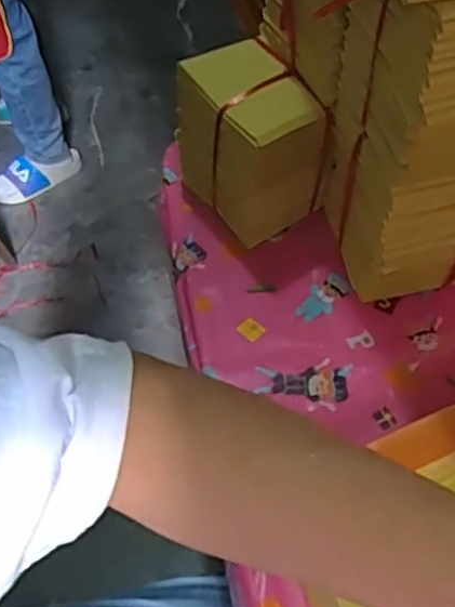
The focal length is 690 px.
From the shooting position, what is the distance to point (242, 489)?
0.252 meters

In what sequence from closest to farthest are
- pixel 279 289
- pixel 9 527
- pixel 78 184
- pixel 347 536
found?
pixel 347 536, pixel 9 527, pixel 279 289, pixel 78 184

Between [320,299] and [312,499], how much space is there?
38.5cm

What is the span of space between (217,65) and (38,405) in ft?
1.355

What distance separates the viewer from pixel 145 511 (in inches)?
11.13

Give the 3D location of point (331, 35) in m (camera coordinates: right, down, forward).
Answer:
(0.080, -0.207, 0.510)

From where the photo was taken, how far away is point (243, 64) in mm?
596

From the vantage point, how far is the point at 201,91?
0.611 m

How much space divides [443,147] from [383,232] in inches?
3.61

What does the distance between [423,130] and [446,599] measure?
298 mm

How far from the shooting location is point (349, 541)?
0.238 m

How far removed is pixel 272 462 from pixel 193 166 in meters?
0.456

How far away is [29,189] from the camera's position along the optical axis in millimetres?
1731

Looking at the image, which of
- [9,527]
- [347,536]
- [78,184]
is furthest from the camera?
[78,184]

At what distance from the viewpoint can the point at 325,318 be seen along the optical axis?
0.608 meters

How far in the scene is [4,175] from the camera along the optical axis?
5.642 ft

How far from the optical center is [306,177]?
60.7 cm

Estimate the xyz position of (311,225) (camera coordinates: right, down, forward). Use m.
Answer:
(0.082, -0.076, 0.665)

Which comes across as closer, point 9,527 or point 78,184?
point 9,527

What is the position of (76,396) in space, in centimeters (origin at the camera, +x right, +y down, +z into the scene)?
(-5.7, 3.4, 27.3)

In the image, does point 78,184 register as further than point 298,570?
Yes

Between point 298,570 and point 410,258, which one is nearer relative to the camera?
point 298,570

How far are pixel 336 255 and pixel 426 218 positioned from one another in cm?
12.9
